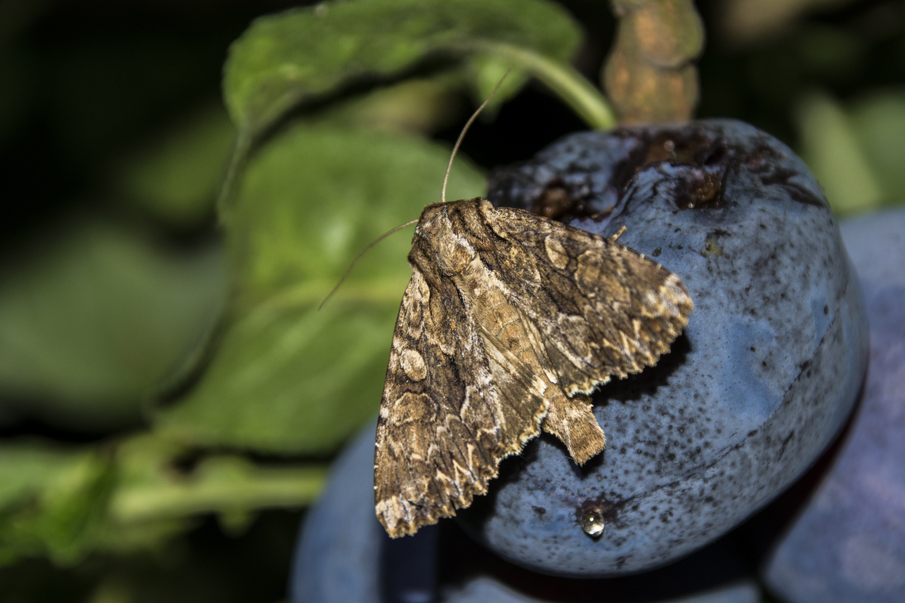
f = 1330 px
distance from the moth near x=506, y=346 to the blue plum near x=710, y=373 is roughly 0.02 m
The blue plum near x=710, y=373 appears at a camera distance of 0.09 m.
Measured from the camera, the green leaf near x=291, y=277 is 0.13 m away.
The distance between the camera and the moth near x=506, y=346 comes out to 0.10 m.
The image puts pixel x=733, y=46 at a depth of 0.15 m.
The distance from the camera to pixel x=471, y=41 is 0.12 m.
